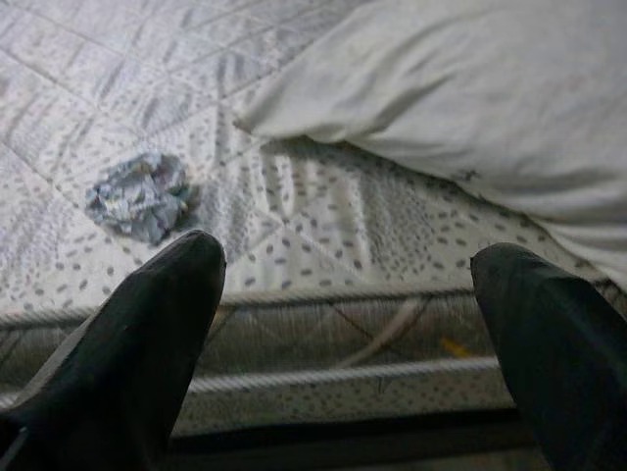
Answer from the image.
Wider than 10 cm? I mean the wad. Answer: No
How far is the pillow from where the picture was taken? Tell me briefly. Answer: Seen from the camera, the pillow lies at a depth of 29.4 cm.
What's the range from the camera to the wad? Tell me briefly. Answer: The range from the camera to the wad is 31.7 cm.
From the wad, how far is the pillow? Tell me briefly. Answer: The real-world distance between the wad and the pillow is approximately 24.7 cm.
